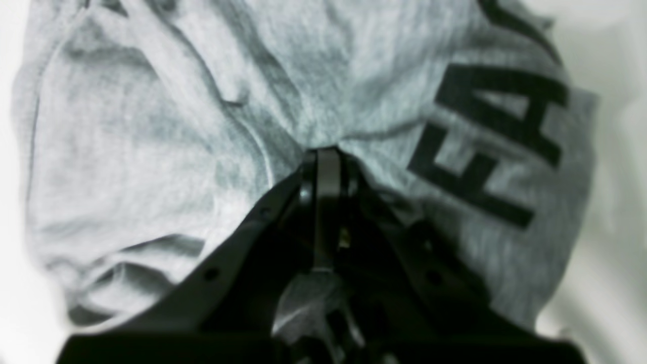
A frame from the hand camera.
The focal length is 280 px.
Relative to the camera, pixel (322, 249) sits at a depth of 9.6 cm.
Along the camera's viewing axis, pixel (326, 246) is 9.6 cm out.
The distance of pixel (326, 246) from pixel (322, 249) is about 0.2 cm.
